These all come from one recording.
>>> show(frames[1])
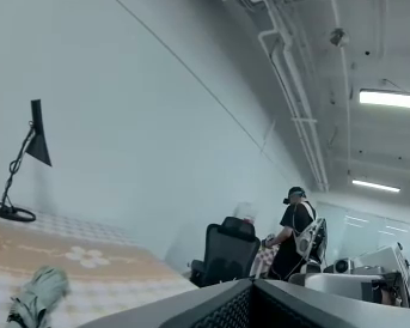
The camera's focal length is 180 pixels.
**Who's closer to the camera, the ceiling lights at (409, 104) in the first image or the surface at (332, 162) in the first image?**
The ceiling lights at (409, 104) in the first image is nearer.

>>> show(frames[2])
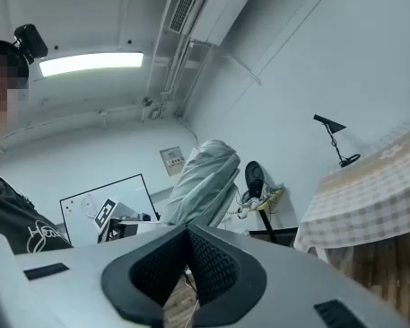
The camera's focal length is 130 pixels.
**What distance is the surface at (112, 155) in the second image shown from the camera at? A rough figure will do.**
I'd say 2.0 metres.

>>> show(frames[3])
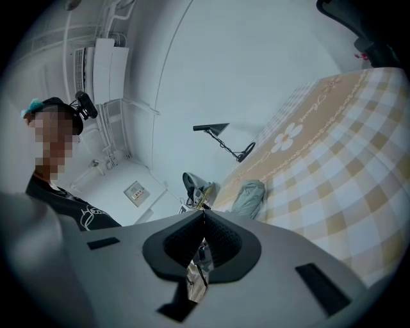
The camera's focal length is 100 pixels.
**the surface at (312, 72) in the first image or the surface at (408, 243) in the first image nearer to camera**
The surface at (312, 72) in the first image is nearer.

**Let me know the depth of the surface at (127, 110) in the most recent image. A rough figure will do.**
Its depth is about 1.6 metres.

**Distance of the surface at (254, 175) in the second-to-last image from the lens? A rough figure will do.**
About 2.0 metres.

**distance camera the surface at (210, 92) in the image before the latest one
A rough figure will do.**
I'd estimate 2.3 metres.

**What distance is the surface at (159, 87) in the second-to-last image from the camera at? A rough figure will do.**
Approximately 2.2 metres.

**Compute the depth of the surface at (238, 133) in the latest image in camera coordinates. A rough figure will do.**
The camera is 1.0 metres from the surface at (238, 133) in the latest image.

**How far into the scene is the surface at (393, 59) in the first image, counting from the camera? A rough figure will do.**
The depth is 1.4 metres.

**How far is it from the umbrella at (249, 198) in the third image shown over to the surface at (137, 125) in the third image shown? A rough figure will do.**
Roughly 2.2 metres.

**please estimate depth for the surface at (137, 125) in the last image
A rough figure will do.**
1.7 metres, roughly.

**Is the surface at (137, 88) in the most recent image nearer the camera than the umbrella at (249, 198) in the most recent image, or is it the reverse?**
Closer: the umbrella at (249, 198) in the most recent image

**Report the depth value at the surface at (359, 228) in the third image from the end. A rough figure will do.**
Depth: 3.6 metres.

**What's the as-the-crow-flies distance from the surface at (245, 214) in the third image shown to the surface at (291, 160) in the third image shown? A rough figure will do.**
0.2 metres

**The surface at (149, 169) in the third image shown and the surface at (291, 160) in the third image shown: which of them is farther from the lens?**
The farther one is the surface at (149, 169) in the third image shown.

